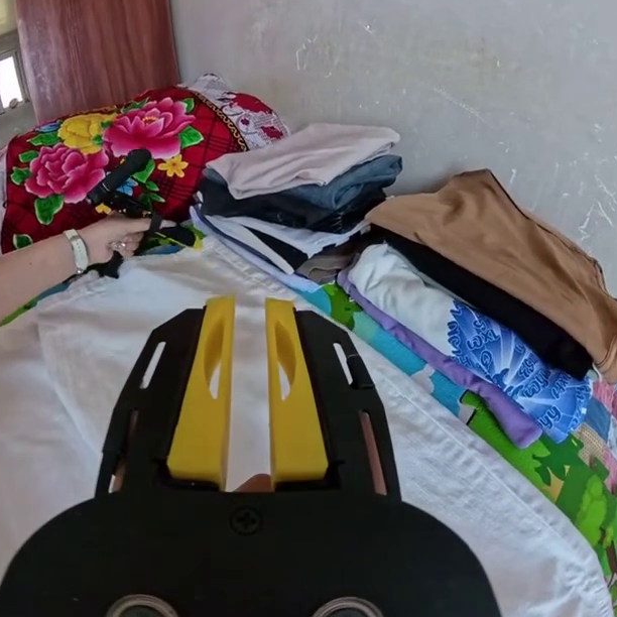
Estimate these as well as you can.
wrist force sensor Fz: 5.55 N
Is it the spot at pixel 137,64 or the spot at pixel 464,211 that's farther from the camera? Answer: The spot at pixel 137,64.
Order the spot at pixel 437,260 and the spot at pixel 342,415 by distance to the camera: which is closest? Answer: The spot at pixel 342,415.
What's the spatial distance between the spot @ 62,385 and the spot at pixel 342,415? Answer: Around 0.515 m.
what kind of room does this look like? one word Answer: Bedroom
Work out how far the spot @ 62,385 is from the camera's viewpoint. Answer: Around 0.353 m.
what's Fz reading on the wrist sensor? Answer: The wrist force sensor reads 5.55 N on Fz.
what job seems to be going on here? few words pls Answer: Folding clothes
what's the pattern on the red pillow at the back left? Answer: It has big pink and yellow flowers with green leaves over a dark checked red background.
